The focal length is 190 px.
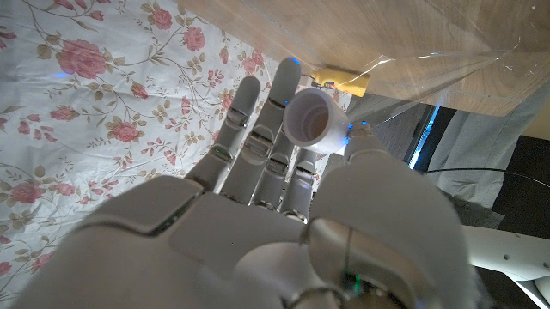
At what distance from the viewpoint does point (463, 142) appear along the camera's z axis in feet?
3.392

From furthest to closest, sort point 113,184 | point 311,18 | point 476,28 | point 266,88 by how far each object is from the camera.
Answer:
point 266,88 > point 113,184 > point 311,18 > point 476,28

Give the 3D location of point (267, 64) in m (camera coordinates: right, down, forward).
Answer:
(-0.044, -0.368, 0.791)

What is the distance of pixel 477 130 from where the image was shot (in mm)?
1000

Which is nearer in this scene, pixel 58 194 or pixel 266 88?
pixel 58 194

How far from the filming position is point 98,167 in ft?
1.779

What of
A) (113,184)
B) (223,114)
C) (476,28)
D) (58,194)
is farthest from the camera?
(223,114)

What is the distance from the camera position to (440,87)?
51.3 cm

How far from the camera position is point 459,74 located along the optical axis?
0.407 m

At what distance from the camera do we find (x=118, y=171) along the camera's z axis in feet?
1.897

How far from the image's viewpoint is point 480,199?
98.3 centimetres

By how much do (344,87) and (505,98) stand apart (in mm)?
377

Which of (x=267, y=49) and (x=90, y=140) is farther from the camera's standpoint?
(x=267, y=49)

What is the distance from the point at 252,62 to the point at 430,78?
57.0 centimetres

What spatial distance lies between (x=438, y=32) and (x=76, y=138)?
0.803 meters

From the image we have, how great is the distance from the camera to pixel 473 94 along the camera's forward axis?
1.611 feet

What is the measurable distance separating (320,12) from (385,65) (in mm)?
243

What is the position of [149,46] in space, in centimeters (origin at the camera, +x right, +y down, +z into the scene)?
(-35.8, -29.2, 52.8)

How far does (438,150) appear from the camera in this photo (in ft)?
3.660

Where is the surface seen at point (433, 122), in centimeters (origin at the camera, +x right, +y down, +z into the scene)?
(134.1, -31.0, 165.3)

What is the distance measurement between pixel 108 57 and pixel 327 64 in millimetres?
611

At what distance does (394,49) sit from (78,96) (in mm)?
739
